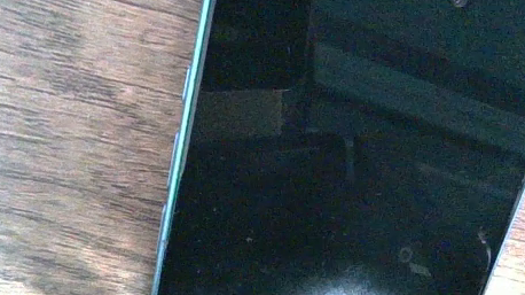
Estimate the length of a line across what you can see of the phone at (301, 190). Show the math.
True size ~ 7.3 cm
Endpoints: (172, 162), (506, 235)
Size in the image = sqrt((506 - 172)**2 + (235 - 162)**2) = 342 px
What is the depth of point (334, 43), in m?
0.08
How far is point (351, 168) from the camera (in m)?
0.09
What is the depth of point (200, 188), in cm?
8.4
